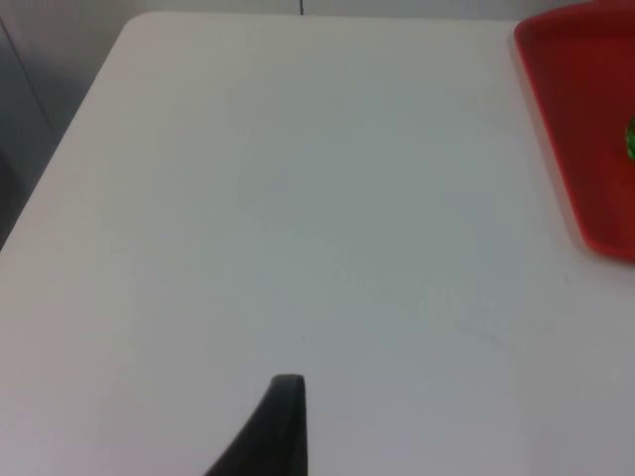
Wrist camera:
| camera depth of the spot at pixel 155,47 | 70.6 centimetres |
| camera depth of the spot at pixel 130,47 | 70.7 centimetres |
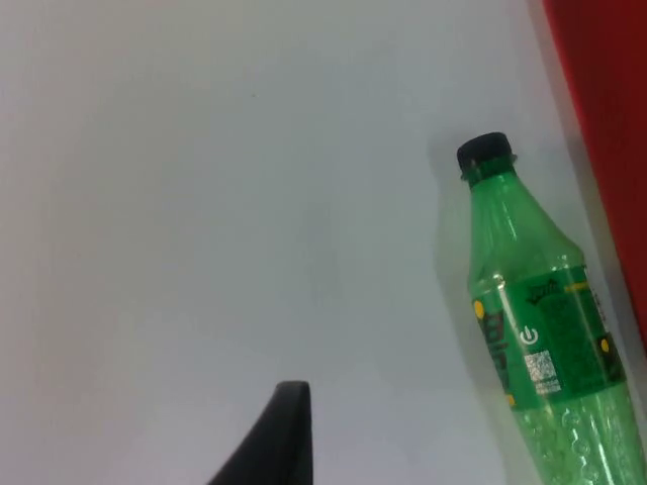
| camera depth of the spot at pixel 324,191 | 37.1 centimetres |
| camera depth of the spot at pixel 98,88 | 39.0 centimetres |
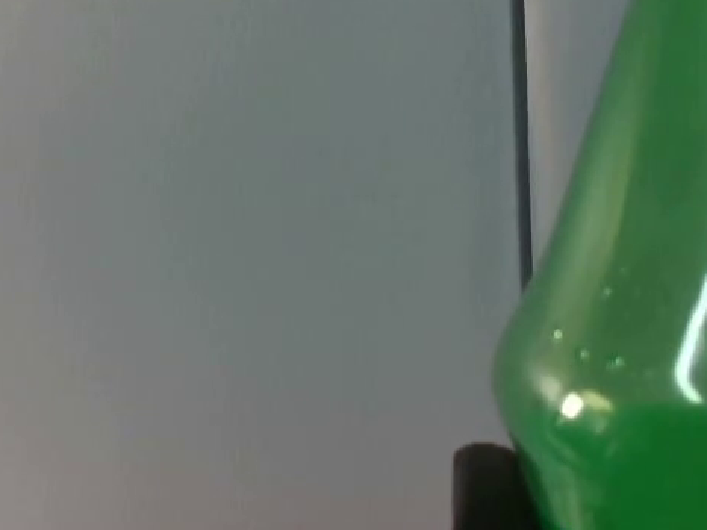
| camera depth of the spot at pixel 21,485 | 29.6 centimetres |
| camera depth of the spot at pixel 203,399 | 27.4 centimetres |
